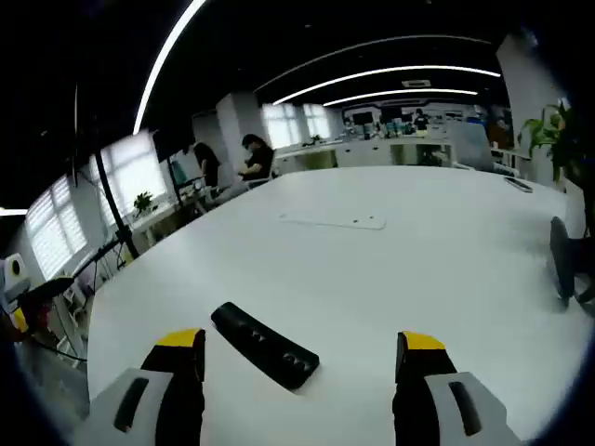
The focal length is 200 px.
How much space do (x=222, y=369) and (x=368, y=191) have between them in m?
0.531

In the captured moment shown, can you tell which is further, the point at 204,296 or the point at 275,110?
the point at 275,110

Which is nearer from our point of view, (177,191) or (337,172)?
(337,172)

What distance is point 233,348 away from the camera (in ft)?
0.610

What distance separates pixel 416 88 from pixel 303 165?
3801 mm

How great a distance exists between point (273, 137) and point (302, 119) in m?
1.288

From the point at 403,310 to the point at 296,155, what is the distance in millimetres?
2950

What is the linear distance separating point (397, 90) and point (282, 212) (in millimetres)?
5272

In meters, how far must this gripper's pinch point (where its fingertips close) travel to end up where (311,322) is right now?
0.081

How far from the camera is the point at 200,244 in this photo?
0.482m

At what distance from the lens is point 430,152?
3043 mm

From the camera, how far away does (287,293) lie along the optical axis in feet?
0.825

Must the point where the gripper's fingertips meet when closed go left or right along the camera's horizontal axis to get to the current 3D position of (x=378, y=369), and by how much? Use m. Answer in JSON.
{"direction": "right", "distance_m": 0.058}

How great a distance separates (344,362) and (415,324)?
80mm

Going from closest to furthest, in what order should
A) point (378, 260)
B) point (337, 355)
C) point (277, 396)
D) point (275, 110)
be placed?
point (277, 396) < point (337, 355) < point (378, 260) < point (275, 110)

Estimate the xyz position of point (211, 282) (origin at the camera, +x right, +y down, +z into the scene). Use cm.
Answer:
(-15.4, 7.8, 31.4)

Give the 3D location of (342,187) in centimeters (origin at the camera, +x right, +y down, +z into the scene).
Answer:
(14.3, -16.8, 62.4)

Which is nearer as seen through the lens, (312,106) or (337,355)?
(337,355)

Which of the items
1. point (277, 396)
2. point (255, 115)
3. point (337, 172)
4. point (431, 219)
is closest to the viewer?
point (277, 396)

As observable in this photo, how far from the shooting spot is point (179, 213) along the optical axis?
1928 mm

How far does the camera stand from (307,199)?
58.6cm

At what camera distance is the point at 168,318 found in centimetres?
24.6

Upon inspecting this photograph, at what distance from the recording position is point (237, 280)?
0.994ft

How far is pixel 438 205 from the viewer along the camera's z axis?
1.161 feet

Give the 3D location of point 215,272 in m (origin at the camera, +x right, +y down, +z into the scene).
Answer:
(-0.157, 0.065, 0.338)

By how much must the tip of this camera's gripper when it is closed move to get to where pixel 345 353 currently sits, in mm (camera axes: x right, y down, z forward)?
(32, 53, 29)

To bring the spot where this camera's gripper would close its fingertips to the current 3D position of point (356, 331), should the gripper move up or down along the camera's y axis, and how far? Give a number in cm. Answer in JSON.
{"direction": "down", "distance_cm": 3.9}
